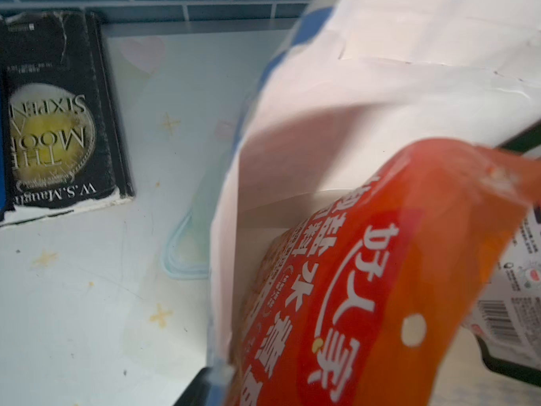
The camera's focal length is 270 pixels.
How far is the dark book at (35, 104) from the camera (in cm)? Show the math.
True size: about 21.6 cm
Edge pixels: (21, 13), (52, 215)
Apparent size = sqrt((52 - 21)^2 + (215 - 13)^2) = 204 px
Depth = focal length * true size / apparent size = 270 * 21.6 / 204 = 28.6 cm
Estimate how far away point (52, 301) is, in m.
0.278
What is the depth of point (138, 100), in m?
0.325
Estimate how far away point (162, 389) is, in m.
0.287
